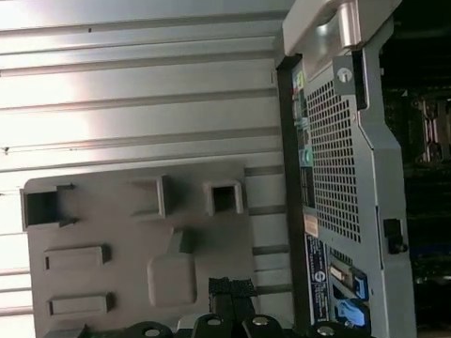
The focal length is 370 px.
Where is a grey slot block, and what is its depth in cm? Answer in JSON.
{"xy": [86, 256], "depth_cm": 35.3}
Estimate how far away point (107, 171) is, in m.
0.366
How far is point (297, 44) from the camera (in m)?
0.297
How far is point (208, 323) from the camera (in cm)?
11.4
